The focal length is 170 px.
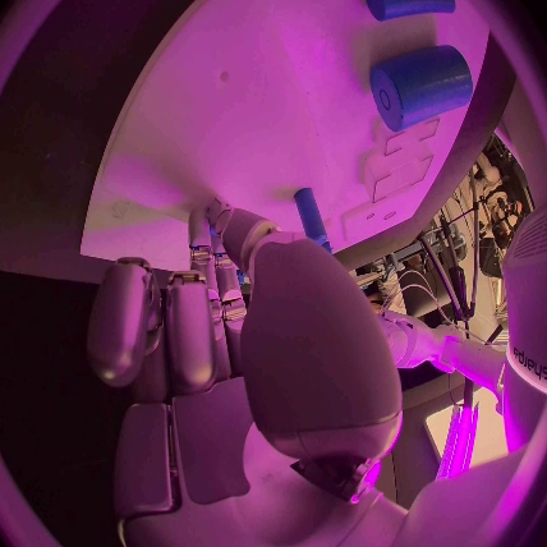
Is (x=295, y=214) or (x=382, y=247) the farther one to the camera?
(x=382, y=247)

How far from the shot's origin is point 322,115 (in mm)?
91

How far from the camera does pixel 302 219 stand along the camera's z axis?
5.16 inches

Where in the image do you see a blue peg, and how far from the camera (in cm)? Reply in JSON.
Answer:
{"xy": [312, 215], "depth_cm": 12.8}

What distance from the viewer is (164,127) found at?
0.066 meters

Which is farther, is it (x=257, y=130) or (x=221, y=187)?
(x=221, y=187)

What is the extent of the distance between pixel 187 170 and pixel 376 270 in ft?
5.736

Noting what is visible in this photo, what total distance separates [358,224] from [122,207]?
0.291 m

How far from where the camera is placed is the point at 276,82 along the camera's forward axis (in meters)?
0.068

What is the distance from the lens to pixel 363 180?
160 mm

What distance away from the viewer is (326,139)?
0.356ft

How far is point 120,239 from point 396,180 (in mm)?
278

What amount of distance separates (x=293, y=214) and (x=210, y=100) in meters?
0.129

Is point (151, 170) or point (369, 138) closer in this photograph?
point (151, 170)

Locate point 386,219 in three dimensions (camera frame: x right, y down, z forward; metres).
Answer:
(0.197, -0.075, 0.259)

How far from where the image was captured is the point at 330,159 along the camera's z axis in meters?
0.127

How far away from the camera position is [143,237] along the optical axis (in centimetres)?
13.8

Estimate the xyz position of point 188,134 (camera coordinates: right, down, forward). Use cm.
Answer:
(-4.6, -6.2, 7.6)
